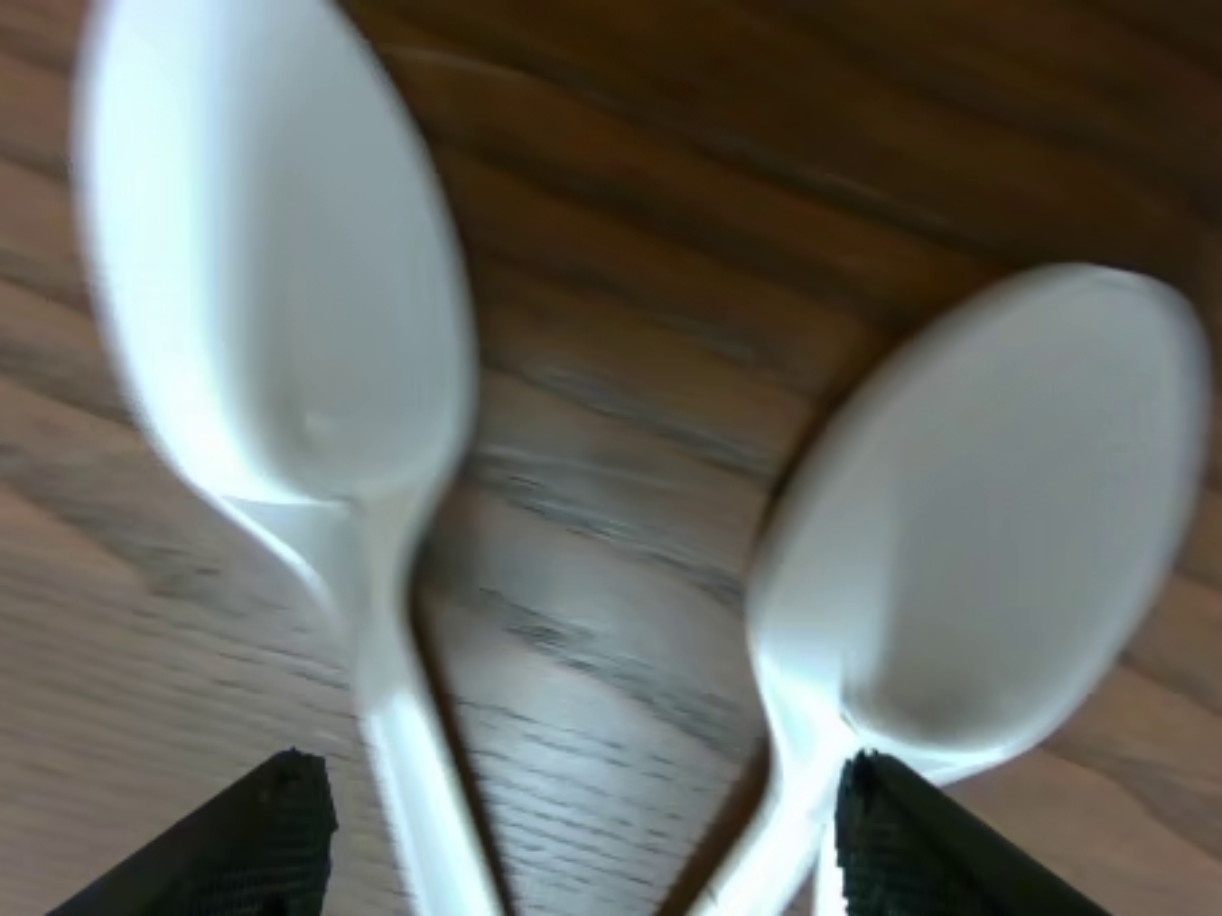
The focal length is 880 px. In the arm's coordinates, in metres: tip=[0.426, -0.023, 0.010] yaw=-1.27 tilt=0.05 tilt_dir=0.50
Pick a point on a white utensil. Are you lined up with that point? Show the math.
White utensil: at (984, 510)
Going straight down, the gripper lands at: (566, 694)
Gap right in the image ~ 0.046 m
Gap up in the image ~ 0.029 m
Image right, in the arm's axes = (cos(yaw), sin(yaw)) = (cos(-1.27), sin(-1.27)) = (0.296, -0.955)
Image up, in the arm's axes = (-sin(yaw), cos(yaw)) = (0.955, 0.296)
Move = gap right * image right + gap up * image up = 0.046 * (0.296, -0.955) + 0.029 * (0.955, 0.296) = (0.041, -0.035) m
New position = tip + move = (0.426, -0.023) + (0.041, -0.035) = (0.467, -0.058) m
Distance to move = sqrt(0.041**2 + (-0.035)**2) = 0.054 m
Lined up (within 0.02 m)? 0.054 >= 0.02, so no
